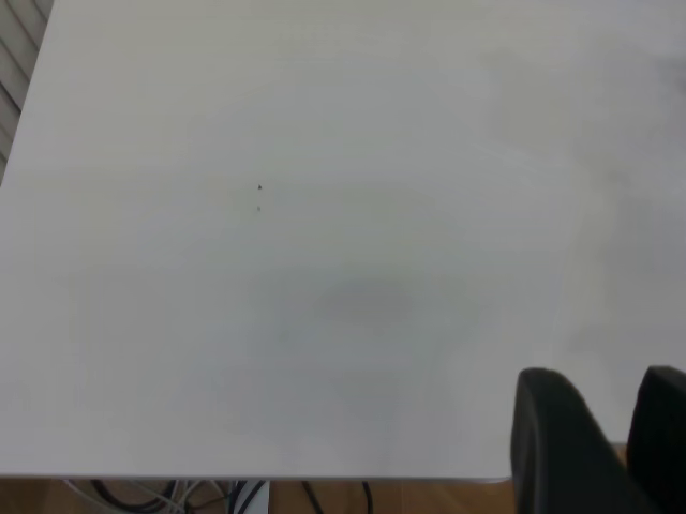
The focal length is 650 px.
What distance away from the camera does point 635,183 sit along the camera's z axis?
0.548 metres

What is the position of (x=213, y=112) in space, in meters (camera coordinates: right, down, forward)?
(-0.121, -0.135, 0.582)

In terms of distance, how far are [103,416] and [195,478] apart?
81 mm

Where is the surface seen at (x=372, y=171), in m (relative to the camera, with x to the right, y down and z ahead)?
(0.019, -0.079, 0.556)

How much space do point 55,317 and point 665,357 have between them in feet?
1.494

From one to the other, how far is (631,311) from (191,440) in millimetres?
338

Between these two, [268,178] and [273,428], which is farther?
[268,178]

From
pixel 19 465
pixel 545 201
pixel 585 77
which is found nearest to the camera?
pixel 19 465

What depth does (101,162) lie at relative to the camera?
561 mm

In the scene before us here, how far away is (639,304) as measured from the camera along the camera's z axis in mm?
503

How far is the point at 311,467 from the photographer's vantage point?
455mm

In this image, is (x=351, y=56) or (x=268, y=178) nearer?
(x=268, y=178)

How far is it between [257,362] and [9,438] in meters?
0.179

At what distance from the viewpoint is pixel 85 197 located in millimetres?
547

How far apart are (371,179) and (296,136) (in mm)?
78

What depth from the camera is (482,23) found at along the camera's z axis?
62.3 cm

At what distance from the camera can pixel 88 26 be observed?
62.6cm

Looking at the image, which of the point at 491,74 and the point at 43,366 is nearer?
the point at 43,366

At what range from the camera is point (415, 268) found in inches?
20.38

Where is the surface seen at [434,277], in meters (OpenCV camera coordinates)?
(0.066, 0.010, 0.514)

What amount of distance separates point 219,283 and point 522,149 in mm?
279

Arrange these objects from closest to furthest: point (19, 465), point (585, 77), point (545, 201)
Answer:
point (19, 465) < point (545, 201) < point (585, 77)

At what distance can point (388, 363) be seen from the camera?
485mm
